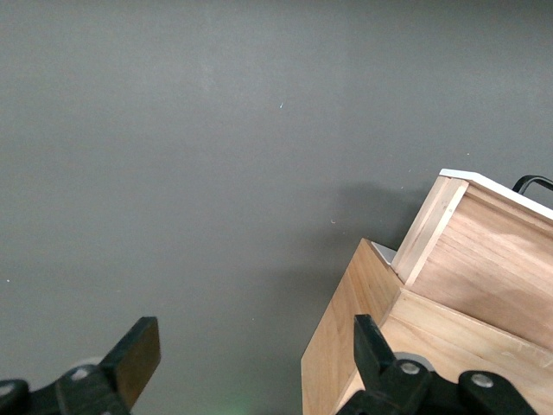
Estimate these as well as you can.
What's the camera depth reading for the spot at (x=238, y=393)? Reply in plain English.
The picture puts the spot at (x=238, y=393) at a depth of 64 cm.
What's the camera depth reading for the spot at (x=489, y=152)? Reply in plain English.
The picture puts the spot at (x=489, y=152) at a depth of 53 cm.
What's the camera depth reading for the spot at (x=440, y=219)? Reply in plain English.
The picture puts the spot at (x=440, y=219) at a depth of 38 cm.
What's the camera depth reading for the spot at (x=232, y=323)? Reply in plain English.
The picture puts the spot at (x=232, y=323) at a depth of 61 cm.
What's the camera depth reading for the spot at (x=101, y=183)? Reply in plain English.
The picture puts the spot at (x=101, y=183) at a depth of 56 cm.
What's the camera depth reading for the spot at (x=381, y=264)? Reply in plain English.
The picture puts the spot at (x=381, y=264) at a depth of 45 cm.
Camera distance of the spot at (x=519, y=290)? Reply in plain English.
The range from the camera to the spot at (x=519, y=290) is 44 cm.
